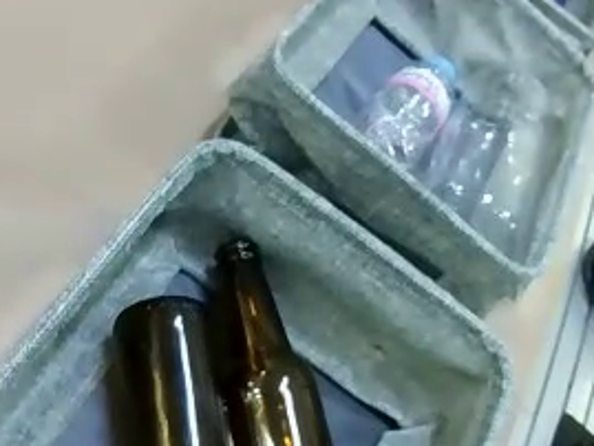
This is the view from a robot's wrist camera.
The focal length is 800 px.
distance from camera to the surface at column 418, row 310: 17.7 inches
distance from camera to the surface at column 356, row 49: 26.3 inches
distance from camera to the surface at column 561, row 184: 22.4 inches
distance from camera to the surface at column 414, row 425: 18.7 inches
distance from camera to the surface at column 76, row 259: 18.1 inches
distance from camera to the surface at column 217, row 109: 22.7 inches
